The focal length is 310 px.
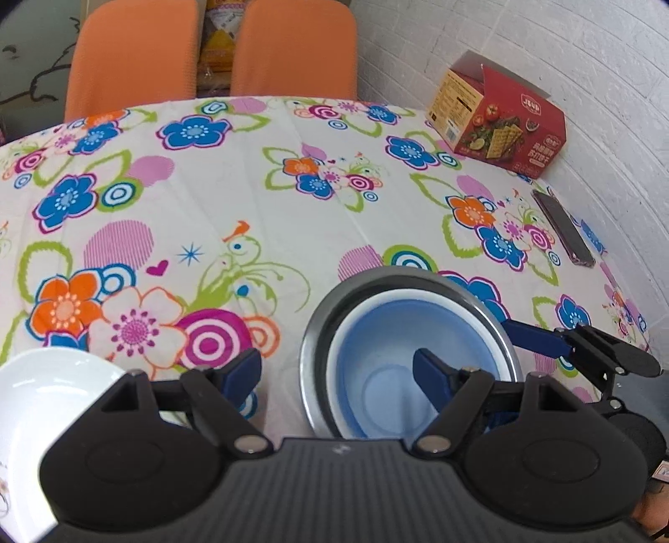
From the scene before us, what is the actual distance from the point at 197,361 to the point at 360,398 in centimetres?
10.2

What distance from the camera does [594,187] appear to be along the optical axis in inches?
16.80

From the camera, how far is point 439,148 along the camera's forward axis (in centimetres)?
43.7

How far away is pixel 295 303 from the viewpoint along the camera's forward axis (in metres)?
0.213

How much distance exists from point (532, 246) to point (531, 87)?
33.5 centimetres

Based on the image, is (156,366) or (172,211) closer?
(156,366)

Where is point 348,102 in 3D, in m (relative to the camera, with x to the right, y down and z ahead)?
(0.005, -0.285, 0.449)

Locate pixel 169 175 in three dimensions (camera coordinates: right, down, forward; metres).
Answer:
(-0.167, -0.097, 0.249)

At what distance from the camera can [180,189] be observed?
24.3cm

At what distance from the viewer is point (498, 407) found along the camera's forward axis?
0.084m

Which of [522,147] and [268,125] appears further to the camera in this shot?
[522,147]

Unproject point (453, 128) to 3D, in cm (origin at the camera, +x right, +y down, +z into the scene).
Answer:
(17.1, -23.8, 43.4)

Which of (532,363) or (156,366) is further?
(532,363)

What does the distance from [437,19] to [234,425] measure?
97.9 centimetres

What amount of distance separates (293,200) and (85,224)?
19.3 cm

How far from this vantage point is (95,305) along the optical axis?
0.162 m

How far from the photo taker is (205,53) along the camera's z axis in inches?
31.02

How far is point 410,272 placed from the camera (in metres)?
0.191

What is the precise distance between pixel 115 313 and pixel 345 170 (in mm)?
261

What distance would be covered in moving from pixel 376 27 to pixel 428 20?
275 millimetres

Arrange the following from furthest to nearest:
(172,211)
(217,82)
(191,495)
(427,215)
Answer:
(217,82)
(427,215)
(172,211)
(191,495)

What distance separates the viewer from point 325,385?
0.144 m

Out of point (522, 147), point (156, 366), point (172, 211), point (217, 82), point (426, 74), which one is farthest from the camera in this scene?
point (217, 82)
